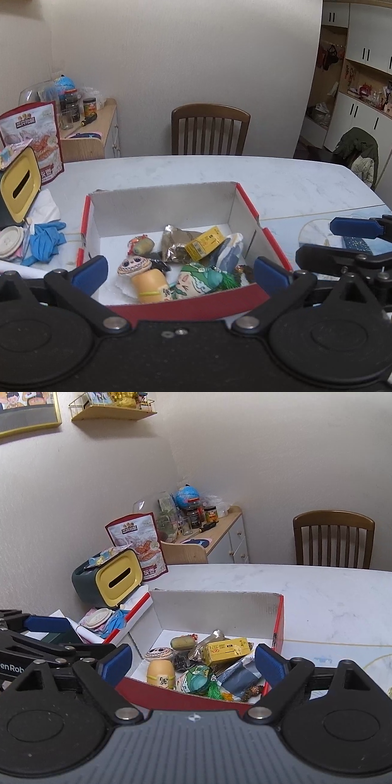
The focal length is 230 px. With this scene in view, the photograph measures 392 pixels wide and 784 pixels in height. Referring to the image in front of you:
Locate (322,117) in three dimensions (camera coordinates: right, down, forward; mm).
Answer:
(1735, -1080, 2601)

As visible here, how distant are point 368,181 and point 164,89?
5.105 feet

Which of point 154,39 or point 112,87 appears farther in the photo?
point 112,87

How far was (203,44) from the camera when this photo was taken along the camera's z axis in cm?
101.9

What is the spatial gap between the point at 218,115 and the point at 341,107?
204.2 cm

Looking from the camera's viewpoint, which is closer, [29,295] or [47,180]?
[29,295]

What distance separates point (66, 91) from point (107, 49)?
309mm

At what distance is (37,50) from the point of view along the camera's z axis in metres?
0.65

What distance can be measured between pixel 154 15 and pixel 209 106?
1.942 ft

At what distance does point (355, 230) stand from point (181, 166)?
53.3 cm

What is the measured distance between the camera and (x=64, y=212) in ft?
1.50

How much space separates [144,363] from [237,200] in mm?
392

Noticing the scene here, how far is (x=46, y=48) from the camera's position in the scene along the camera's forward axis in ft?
2.41

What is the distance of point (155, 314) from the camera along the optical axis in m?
0.24

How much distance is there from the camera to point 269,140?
1.49m

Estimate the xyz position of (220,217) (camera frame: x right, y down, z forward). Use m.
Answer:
(0.050, 0.044, 0.463)

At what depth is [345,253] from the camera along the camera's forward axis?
11.6 centimetres

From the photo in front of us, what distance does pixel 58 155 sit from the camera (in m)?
0.54

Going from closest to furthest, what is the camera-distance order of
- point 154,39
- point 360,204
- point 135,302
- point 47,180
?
point 135,302
point 47,180
point 360,204
point 154,39

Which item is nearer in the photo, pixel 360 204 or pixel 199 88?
pixel 360 204

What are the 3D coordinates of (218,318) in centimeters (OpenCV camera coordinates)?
(3.6, 18.6, 30.7)

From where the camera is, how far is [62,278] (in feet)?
0.26

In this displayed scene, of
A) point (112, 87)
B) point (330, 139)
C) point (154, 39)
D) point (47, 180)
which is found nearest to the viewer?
point (47, 180)
